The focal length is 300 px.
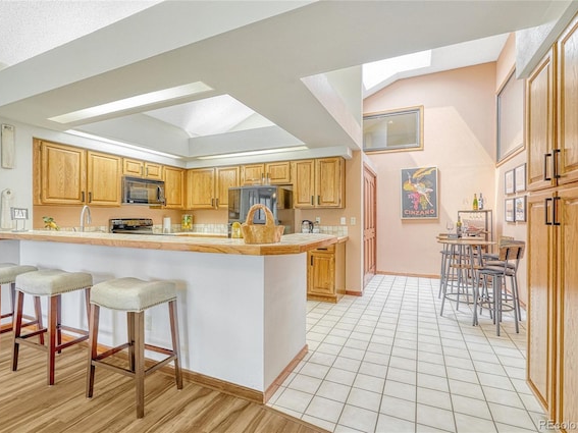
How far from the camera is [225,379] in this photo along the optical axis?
2050 millimetres

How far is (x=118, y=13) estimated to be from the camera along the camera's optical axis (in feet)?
7.94

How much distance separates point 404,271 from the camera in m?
6.19

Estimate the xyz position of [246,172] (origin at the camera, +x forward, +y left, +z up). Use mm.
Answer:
(5082, 736, 747)

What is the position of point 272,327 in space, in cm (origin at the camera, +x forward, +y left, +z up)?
(207, 12, -77)

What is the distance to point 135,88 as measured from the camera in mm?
2333

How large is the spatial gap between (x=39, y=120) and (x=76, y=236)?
5.66 ft

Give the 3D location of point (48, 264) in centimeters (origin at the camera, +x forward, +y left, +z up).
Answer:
(290, 240, -48)

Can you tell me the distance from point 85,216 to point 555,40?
4.90 meters

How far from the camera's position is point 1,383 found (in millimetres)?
2051

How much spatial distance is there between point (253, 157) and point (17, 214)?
10.3 feet

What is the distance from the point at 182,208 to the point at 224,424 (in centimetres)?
437

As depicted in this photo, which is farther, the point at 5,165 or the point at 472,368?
the point at 5,165

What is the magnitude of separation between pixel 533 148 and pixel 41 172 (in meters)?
4.60

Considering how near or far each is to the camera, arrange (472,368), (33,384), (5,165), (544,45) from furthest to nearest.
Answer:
(5,165) → (472,368) → (33,384) → (544,45)

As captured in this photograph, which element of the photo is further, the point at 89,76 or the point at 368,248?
the point at 368,248

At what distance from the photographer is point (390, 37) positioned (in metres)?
1.75

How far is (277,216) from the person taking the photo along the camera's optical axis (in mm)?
4407

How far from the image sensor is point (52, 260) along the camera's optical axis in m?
2.87

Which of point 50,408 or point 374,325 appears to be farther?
point 374,325

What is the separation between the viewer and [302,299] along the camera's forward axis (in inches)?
104

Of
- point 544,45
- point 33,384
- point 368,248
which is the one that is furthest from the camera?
point 368,248

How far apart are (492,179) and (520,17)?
4.70 meters
